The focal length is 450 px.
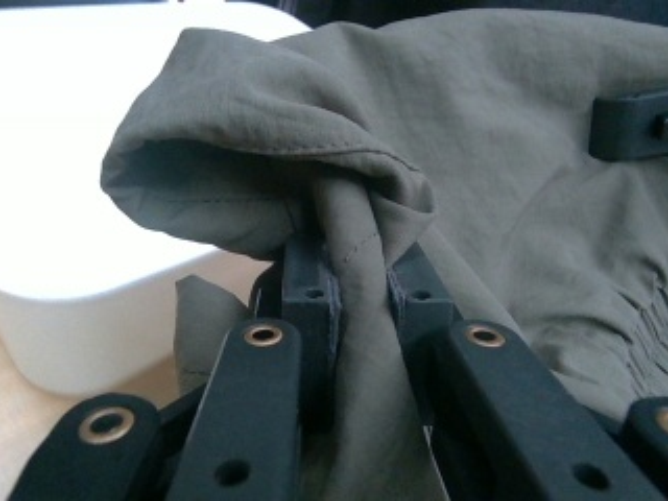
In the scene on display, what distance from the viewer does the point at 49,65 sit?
27.1 cm

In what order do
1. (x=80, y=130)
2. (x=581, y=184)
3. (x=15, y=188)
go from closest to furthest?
(x=581, y=184)
(x=15, y=188)
(x=80, y=130)

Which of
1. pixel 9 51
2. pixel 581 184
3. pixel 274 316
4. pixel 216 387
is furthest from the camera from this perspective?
pixel 9 51

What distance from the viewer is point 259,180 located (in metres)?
0.100

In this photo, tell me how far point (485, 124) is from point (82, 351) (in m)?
0.180

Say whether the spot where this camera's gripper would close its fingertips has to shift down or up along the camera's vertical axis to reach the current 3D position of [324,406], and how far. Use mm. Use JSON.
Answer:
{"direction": "down", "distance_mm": 20}

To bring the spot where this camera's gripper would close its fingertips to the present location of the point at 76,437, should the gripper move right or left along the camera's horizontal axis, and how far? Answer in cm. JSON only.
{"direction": "left", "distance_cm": 3.4}

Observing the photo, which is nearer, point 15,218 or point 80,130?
point 15,218

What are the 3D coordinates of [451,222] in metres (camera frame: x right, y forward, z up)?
(0.041, 0.162, 0.010)

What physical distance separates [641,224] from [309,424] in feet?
0.520

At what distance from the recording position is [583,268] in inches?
6.67

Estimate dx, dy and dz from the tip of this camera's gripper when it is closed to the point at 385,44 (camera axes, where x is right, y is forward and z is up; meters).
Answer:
(0.015, 0.042, 0.078)

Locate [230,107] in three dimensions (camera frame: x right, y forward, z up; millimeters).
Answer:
(-20, 86, 27)

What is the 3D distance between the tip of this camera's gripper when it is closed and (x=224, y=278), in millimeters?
96

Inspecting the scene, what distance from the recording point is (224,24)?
345mm

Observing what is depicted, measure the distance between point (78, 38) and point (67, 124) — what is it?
57mm

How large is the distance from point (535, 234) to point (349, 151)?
0.368 feet

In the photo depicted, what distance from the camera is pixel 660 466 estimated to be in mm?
55

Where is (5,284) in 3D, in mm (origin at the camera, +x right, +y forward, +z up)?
(-107, 139, -11)

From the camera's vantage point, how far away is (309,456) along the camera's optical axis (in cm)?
7.9

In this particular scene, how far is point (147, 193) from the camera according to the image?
0.096 m

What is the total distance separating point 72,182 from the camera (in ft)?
0.975

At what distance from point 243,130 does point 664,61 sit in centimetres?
17.9

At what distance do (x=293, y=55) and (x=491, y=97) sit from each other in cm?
10.6

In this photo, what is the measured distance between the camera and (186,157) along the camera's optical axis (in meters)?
0.097

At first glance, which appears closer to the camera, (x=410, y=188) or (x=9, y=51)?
(x=410, y=188)
